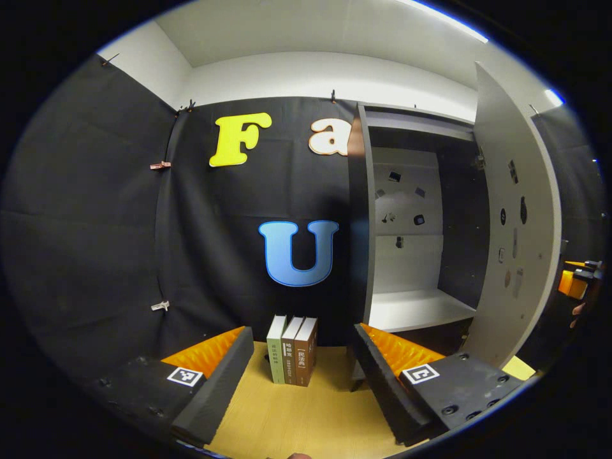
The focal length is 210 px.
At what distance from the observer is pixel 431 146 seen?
58.0cm

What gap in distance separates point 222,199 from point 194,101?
2.502 ft

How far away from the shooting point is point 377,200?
2.330 feet

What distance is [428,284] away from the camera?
2.280 ft

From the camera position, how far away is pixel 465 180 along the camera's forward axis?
20.15 inches

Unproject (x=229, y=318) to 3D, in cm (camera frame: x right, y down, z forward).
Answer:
(-35.3, 47.0, 81.9)

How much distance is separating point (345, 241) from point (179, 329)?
899 mm

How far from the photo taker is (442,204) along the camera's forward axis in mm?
684

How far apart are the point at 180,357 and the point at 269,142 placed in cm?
94.3

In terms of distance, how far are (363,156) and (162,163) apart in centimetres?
82.9

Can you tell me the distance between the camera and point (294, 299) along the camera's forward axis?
0.848m

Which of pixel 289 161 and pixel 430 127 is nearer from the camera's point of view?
pixel 430 127

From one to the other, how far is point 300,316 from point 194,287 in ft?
1.648

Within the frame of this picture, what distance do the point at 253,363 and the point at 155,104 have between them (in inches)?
53.91

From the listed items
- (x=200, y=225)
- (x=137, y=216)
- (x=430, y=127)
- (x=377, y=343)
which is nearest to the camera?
(x=377, y=343)

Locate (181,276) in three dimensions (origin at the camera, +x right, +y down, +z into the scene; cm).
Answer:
(-54.7, 23.6, 75.5)

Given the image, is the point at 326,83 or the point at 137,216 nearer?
the point at 137,216

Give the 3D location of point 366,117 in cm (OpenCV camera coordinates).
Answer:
(14.7, -30.7, 40.9)

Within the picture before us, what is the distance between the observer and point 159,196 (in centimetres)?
71.5

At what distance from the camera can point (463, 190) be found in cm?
53.1

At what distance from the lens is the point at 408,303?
577 mm

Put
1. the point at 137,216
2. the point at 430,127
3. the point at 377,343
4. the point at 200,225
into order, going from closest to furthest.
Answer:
1. the point at 377,343
2. the point at 430,127
3. the point at 137,216
4. the point at 200,225

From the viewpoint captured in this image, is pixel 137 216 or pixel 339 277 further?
pixel 339 277
